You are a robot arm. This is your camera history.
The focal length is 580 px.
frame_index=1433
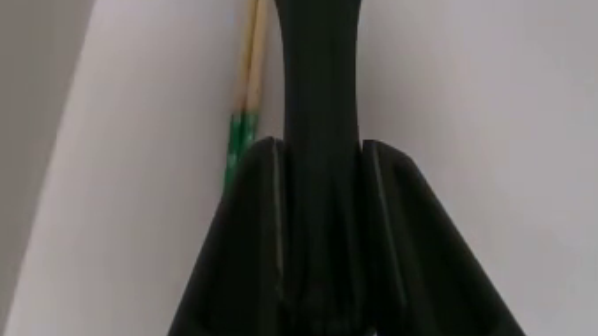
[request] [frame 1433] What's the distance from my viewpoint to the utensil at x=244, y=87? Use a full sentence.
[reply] The z-distance from the camera to the utensil at x=244, y=87 is 0.312 m.
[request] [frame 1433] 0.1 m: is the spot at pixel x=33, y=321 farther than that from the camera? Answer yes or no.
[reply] yes
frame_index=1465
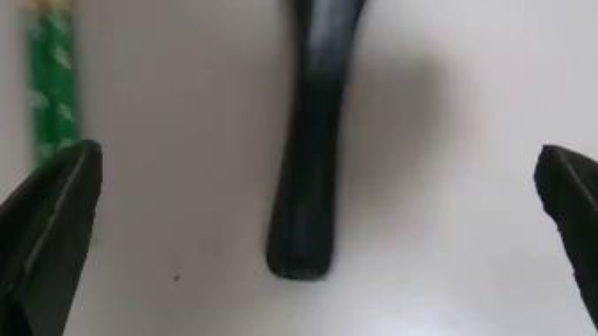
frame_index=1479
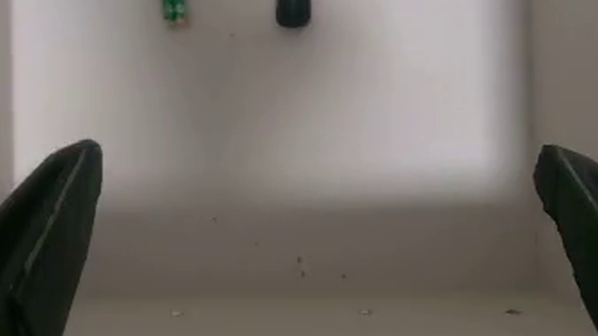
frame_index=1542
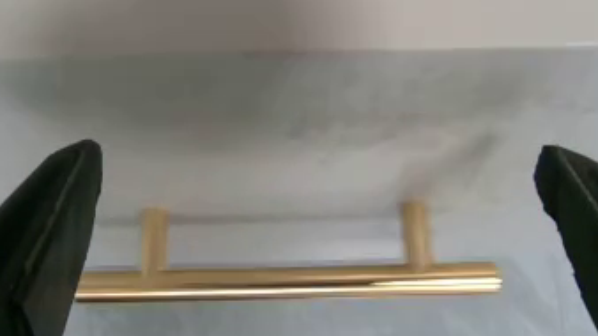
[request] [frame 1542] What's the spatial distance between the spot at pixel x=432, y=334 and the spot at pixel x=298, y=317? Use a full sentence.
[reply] The estimated distance from the spot at pixel x=298, y=317 to the spot at pixel x=432, y=334 is 0.148 m.
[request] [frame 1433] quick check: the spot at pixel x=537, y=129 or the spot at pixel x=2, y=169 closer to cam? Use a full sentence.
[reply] Looking at the spot at pixel x=537, y=129 and the spot at pixel x=2, y=169, the camera sits closer to the spot at pixel x=2, y=169.
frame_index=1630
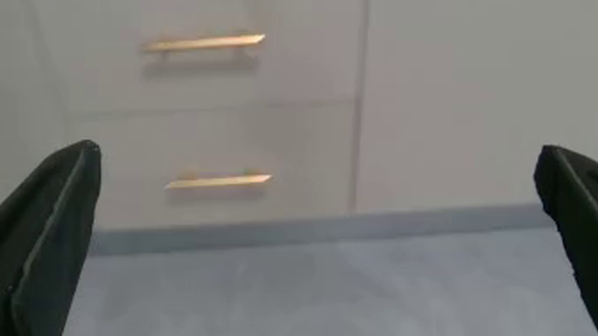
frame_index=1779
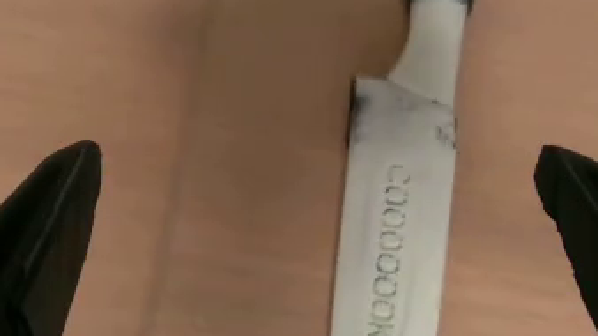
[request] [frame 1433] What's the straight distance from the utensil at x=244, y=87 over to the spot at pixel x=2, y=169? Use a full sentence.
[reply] The utensil at x=244, y=87 and the spot at pixel x=2, y=169 sit about 0.127 m from each other.
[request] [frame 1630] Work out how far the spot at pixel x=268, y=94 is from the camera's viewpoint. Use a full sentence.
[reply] The spot at pixel x=268, y=94 sits 0.787 m from the camera.
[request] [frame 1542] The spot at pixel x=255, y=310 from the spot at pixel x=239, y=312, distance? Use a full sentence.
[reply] distance from the spot at pixel x=255, y=310 to the spot at pixel x=239, y=312 is roughly 0.018 m
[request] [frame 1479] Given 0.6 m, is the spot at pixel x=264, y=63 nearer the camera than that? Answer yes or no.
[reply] yes
